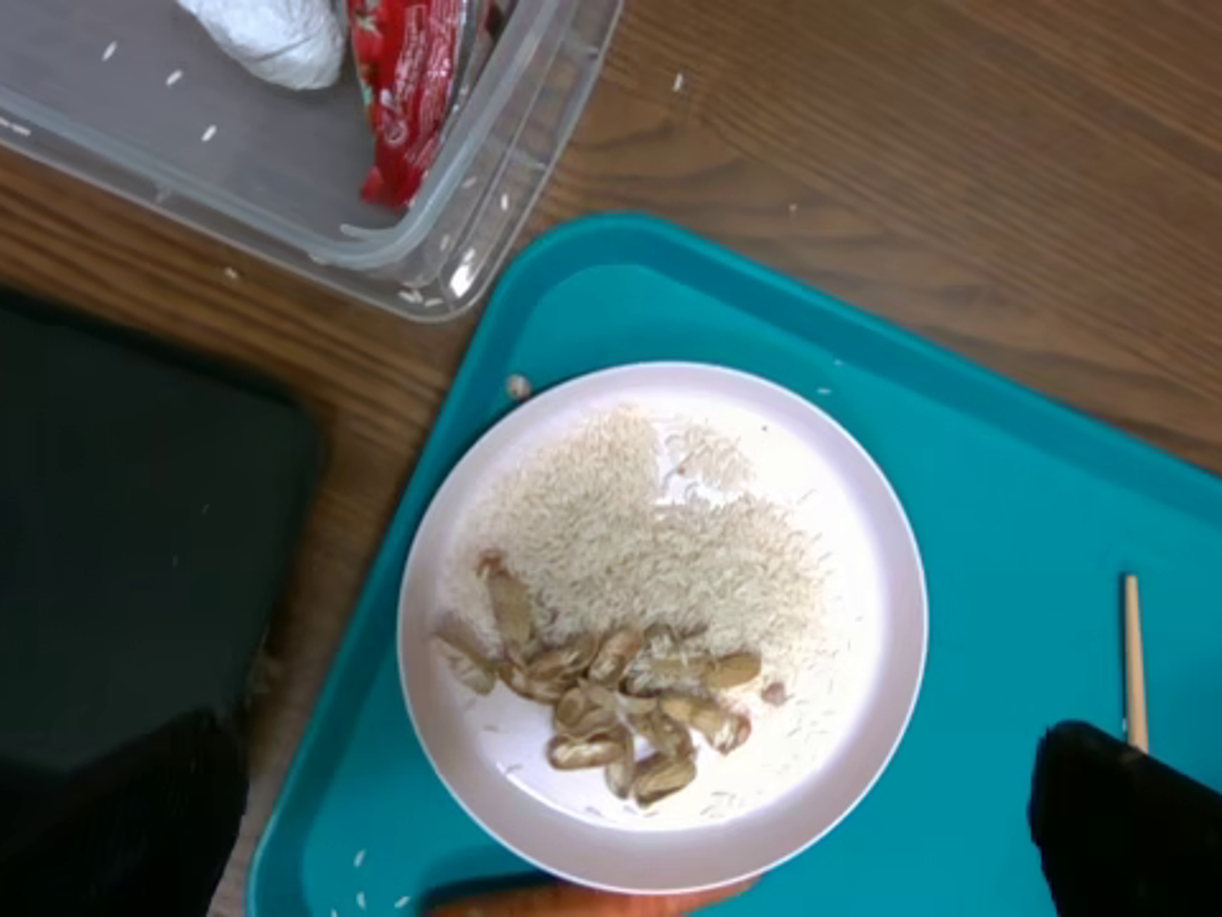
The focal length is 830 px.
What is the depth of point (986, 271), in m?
0.322
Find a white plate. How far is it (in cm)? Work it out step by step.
Position in the image: (602, 849)
Edges: (400, 629), (925, 629)
Span in pixels = 925 - 400 = 525 px
Actual span ~ 18.6 cm
Depth = focal length * actual span / span in pixels = 830 * 18.6 / 525 = 29.4 cm
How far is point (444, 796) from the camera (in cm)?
29.9
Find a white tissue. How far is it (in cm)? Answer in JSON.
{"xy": [278, 36], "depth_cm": 25.2}
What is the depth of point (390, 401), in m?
0.298
